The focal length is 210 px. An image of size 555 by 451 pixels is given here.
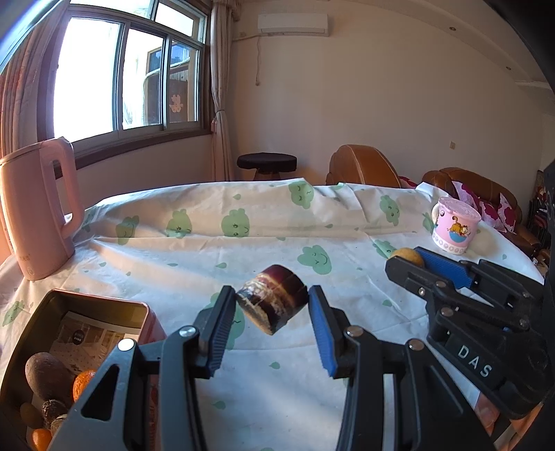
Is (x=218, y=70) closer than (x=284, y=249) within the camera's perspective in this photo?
No

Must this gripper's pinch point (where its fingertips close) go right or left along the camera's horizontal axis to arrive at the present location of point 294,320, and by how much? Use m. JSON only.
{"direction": "right", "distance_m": 0.023}

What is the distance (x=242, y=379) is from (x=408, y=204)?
1.390 ft

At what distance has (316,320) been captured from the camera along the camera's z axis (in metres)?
0.097

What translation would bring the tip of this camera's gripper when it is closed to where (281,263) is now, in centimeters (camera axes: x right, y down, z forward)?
(1.3, -0.2, 14.2)

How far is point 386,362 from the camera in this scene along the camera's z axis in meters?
0.062

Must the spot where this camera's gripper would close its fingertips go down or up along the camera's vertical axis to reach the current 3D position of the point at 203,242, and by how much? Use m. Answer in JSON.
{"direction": "up", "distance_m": 0.028}

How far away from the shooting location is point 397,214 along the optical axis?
0.355 m

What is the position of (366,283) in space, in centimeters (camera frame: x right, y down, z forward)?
(11.6, 5.6, 23.5)

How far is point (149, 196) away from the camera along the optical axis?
32.5cm

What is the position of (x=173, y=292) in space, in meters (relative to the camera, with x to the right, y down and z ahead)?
(-0.109, 0.061, 0.212)

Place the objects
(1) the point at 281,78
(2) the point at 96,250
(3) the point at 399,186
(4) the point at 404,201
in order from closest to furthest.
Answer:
1. (2) the point at 96,250
2. (4) the point at 404,201
3. (3) the point at 399,186
4. (1) the point at 281,78

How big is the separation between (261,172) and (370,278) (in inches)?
75.28

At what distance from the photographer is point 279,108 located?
6.815ft

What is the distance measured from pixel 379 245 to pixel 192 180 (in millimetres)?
1904

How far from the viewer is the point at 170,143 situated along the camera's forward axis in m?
1.465

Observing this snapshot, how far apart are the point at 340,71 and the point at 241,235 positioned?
243.8 centimetres

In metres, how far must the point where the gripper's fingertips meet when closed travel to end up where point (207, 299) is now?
0.108

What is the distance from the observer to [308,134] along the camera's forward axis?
2171 millimetres

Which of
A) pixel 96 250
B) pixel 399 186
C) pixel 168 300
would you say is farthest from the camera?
pixel 399 186

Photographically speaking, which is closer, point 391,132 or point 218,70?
point 218,70

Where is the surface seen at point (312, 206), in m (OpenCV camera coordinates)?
(0.068, -0.051, 0.346)

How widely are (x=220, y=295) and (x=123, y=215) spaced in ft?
1.023

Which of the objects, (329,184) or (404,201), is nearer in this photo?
(404,201)

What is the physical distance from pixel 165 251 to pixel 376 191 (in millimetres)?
392

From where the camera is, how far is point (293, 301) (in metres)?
0.109

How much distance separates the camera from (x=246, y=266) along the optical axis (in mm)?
261
